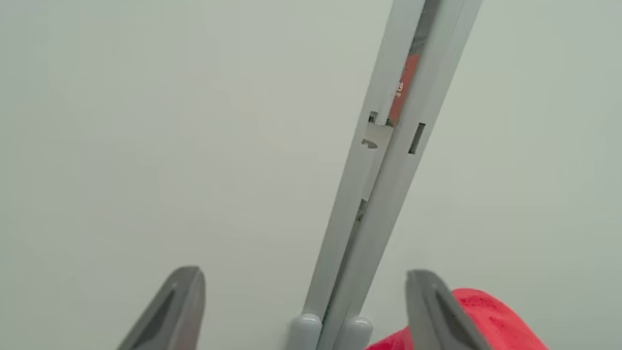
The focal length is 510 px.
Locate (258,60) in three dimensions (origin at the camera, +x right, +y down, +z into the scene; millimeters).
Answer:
(-51, -110, 509)

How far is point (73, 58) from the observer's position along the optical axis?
47.0 centimetres

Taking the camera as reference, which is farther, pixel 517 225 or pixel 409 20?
pixel 517 225

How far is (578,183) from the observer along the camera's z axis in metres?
0.635

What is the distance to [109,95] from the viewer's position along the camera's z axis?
0.490m

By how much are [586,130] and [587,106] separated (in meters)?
0.029

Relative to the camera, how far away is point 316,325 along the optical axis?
0.633 m

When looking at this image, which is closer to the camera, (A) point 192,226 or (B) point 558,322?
(A) point 192,226

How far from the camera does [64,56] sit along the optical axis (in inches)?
18.42

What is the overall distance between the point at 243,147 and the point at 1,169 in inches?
9.58

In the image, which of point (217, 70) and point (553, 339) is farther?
point (553, 339)

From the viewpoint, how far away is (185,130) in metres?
0.519

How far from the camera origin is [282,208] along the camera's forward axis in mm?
576

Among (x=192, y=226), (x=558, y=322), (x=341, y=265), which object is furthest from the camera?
(x=558, y=322)

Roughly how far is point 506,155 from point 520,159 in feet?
0.063

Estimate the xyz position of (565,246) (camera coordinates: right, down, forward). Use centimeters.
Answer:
(33.4, 9.5, 67.1)

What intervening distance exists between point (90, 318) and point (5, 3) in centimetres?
34.8

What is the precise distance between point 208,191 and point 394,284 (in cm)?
26.7

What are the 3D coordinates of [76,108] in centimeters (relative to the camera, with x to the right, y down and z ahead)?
(-22.5, -6.3, 48.8)

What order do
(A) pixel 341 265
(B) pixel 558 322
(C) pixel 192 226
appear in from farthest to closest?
1. (B) pixel 558 322
2. (A) pixel 341 265
3. (C) pixel 192 226

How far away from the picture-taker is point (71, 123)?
0.493 metres

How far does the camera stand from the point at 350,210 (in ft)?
1.959

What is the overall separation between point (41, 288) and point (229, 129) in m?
0.284
